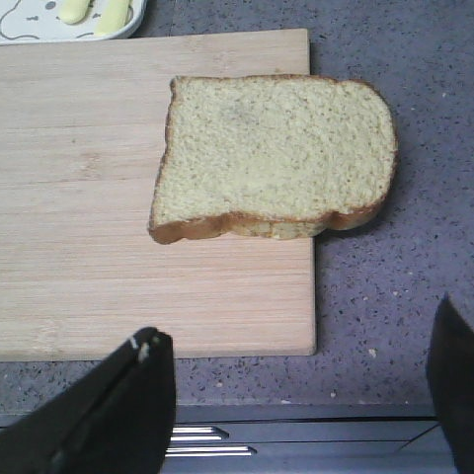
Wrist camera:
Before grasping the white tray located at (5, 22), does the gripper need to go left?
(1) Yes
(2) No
1
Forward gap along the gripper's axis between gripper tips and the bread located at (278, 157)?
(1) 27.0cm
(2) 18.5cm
2
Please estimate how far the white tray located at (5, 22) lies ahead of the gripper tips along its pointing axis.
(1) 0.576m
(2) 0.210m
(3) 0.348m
3
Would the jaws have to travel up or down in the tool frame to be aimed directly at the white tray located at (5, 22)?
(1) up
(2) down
1
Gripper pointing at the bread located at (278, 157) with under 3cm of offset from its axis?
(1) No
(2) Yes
2
